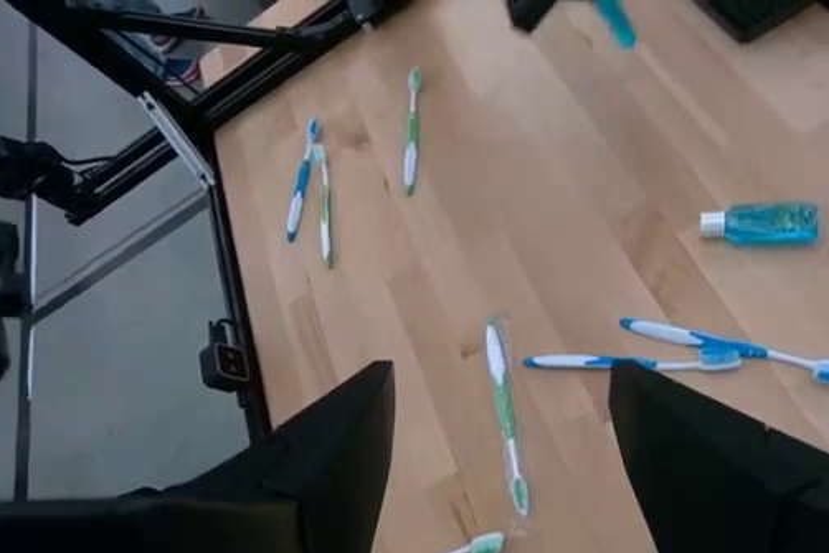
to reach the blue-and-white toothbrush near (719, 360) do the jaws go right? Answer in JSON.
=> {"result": true}
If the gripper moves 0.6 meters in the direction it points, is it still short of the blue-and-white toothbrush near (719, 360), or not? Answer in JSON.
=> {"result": false}
